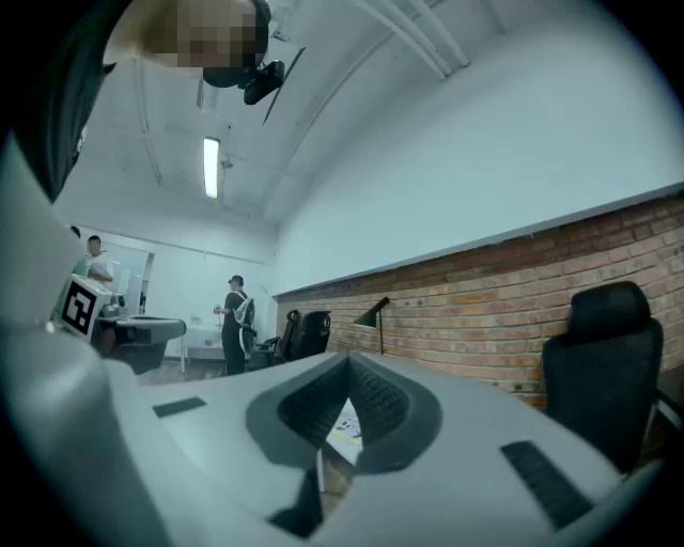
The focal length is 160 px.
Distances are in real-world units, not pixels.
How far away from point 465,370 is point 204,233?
4.388 meters

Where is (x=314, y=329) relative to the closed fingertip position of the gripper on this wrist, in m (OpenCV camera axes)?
(-0.214, 0.353, 0.977)

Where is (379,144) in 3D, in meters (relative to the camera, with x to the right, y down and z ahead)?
(0.291, -1.099, 1.158)

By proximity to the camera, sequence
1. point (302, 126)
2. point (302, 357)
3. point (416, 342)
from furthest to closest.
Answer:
point (302, 126) > point (302, 357) > point (416, 342)

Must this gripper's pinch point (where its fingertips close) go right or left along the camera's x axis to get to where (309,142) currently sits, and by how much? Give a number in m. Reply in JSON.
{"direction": "left", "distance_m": 0.466}

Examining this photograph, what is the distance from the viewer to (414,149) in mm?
872

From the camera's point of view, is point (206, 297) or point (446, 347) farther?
point (206, 297)

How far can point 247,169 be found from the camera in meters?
2.165

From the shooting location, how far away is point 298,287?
2.005m

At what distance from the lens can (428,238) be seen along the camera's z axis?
74.7 cm

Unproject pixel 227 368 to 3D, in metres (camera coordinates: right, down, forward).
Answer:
(-1.788, 1.446, 1.875)

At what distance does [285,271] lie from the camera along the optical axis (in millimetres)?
2576

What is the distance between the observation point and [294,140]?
1729 millimetres

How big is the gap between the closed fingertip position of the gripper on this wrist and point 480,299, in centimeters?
81.7

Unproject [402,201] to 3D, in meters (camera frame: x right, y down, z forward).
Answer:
(0.345, -0.434, 0.909)

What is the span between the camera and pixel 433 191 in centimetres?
74.8

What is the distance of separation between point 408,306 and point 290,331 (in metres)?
1.619

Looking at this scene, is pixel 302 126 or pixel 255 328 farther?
pixel 255 328

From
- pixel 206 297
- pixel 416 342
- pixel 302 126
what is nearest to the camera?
pixel 416 342

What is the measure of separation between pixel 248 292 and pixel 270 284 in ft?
1.638

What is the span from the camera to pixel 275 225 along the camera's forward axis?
142.56 inches

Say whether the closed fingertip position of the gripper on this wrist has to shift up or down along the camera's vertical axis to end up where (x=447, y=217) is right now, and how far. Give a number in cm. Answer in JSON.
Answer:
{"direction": "up", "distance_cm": 31.6}

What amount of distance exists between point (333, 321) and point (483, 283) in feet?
4.112

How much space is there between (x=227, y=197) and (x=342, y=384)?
4.014 metres

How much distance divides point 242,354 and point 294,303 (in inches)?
45.49

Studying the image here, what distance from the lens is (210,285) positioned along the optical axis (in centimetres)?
264.0

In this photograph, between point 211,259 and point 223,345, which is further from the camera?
point 211,259
